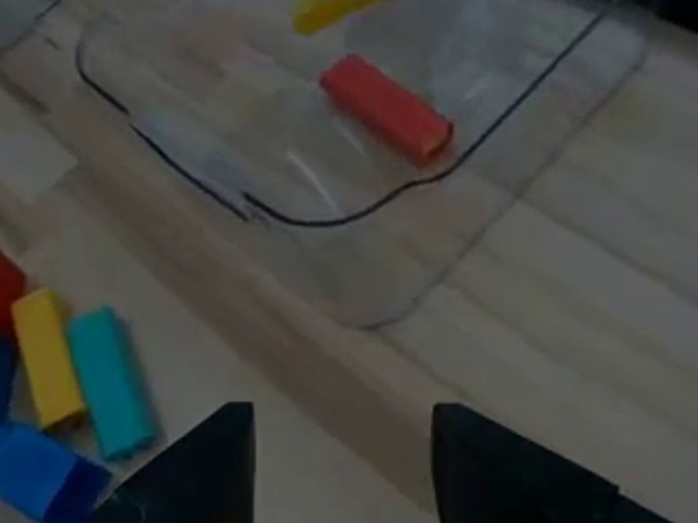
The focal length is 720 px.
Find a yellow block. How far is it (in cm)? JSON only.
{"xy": [40, 318], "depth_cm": 35.9}
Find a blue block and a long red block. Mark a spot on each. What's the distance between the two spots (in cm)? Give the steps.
Blue block: at (104, 360), depth ~ 34.2 cm
Long red block: at (369, 95), depth ~ 36.8 cm
Offset in the image plane ~ 18.6 cm
Depth offset = 36.8 - 34.2 = 2.6 cm
Distance = sqrt(offset in the image plane**2 + depth offset**2) = sqrt(18.6**2 + 2.6**2) = 18.8 cm
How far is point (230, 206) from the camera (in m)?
0.38
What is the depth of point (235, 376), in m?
0.34
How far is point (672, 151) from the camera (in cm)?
33.2
